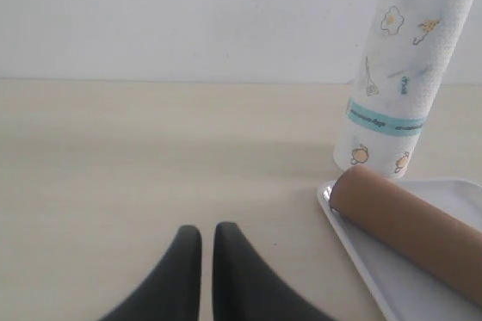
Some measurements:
The paper towel roll at [422, 11] is the target. How far do I shift sideways and vertically to align in millimeters?
=> Right: 189 millimetres, then up: 62 millimetres
The cardboard tube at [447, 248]: still ahead of the fingertips after they advance 400 millimetres in the direction they face? True or false?
=> False
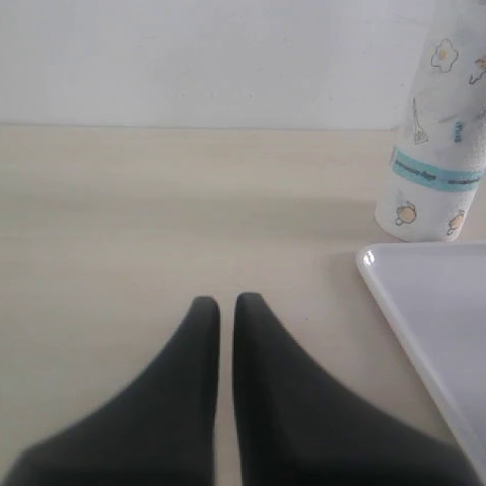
The paper towel roll at [479, 39] is the target. How far do I shift sideways and vertically to align in millimeters?
=> Right: 188 millimetres, then up: 66 millimetres
The paper towel roll at [479, 39]: still ahead of the fingertips after they advance 600 millimetres in the direction they face? True or false?
=> False
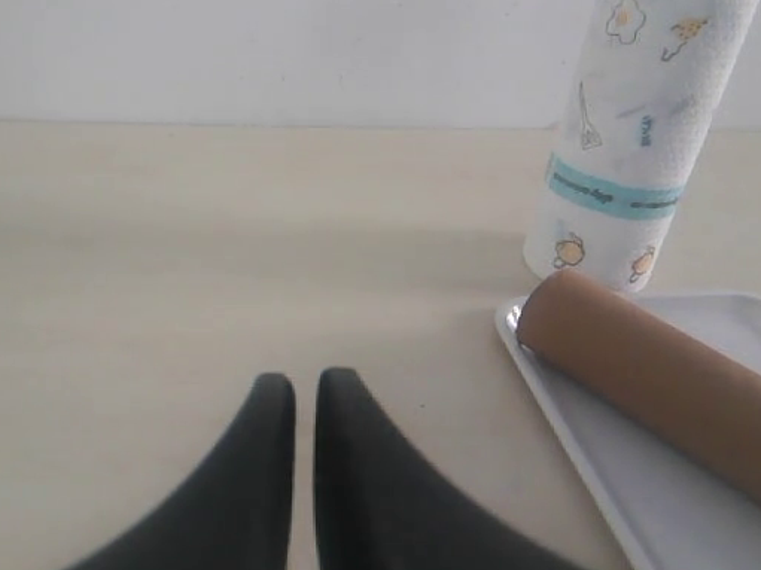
The tray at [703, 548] is the target. How far do I shift sideways and vertically to align in millimeters?
=> Right: 163 millimetres, then down: 146 millimetres
The tray: still ahead of the fingertips after they advance 90 millimetres in the direction they face? True or false?
=> True
